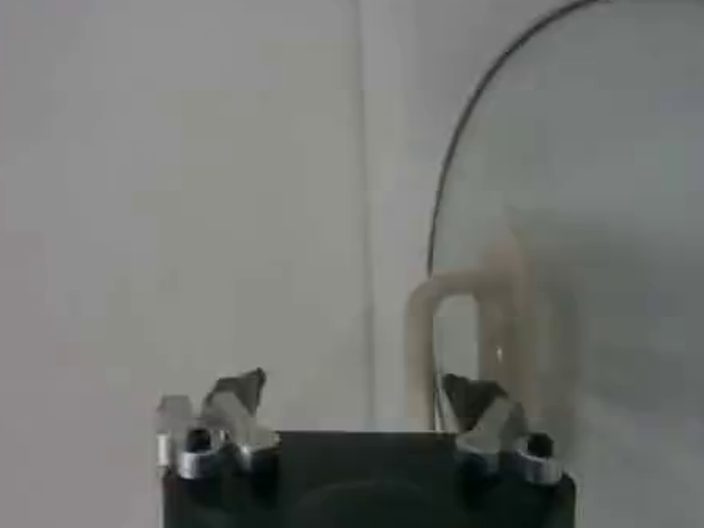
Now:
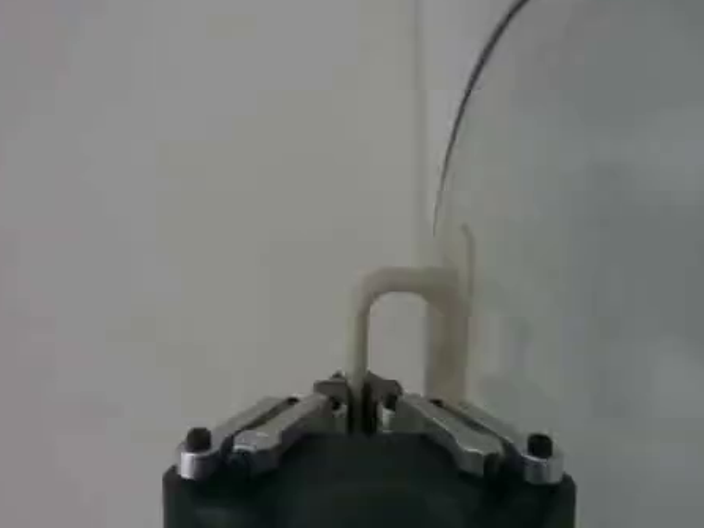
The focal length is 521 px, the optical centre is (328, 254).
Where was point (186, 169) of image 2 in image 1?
[122, 207]
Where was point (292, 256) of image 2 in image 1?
[231, 295]
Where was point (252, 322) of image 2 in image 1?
[190, 363]
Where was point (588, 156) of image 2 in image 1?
[503, 204]
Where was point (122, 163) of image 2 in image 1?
[53, 200]
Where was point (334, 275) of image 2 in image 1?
[275, 314]
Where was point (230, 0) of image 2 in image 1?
[169, 40]
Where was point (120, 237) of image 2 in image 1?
[50, 276]
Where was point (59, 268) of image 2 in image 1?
out of view
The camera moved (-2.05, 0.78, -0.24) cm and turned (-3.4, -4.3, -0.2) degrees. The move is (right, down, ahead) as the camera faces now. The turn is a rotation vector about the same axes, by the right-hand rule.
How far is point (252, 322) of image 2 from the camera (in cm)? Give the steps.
Same point in image 1: (190, 363)
Lens distortion: small
Corrected for the turn = (190, 363) rotated by (3.4, 4.3, 0.2) degrees = (232, 329)
Parallax in x = 232 − 252 = -20 px
Pixels from centre = 232 − 328 = -96 px
Depth = (focal length × move right − pixels from centre × move ahead) / parallax = (521 × (-2.05) − (-96) × (-0.24)) / (-20) = (-1068.05 − 23.04) / (-20) = -1091.09 / (-20) = 54.6 cm
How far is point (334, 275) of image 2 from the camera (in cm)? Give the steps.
Same point in image 1: (275, 314)
Lens distortion: small
Corrected for the turn = (275, 314) rotated by (3.4, 4.3, 0.2) degrees = (314, 283)
Parallax in x = 314 − 334 = -20 px
Pixels from centre = 314 − 328 = -14 px
Depth = (focal length × move right − pixels from centre × move ahead) / parallax = (521 × (-2.05) − (-14) × (-0.24)) / (-20) = (-1068.05 − 3.36) / (-20) = -1071.41 / (-20) = 53.6 cm
